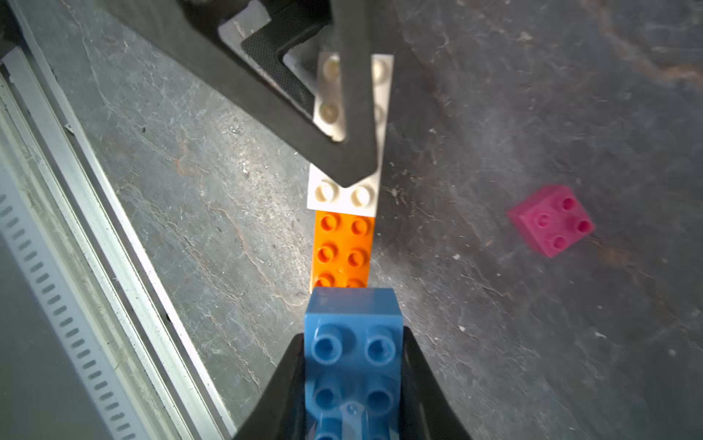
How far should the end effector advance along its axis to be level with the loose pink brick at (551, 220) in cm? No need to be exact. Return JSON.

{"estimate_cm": 7}

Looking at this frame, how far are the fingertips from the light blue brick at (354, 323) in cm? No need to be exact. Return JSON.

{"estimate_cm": 3}

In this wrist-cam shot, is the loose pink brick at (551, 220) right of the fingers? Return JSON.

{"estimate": true}

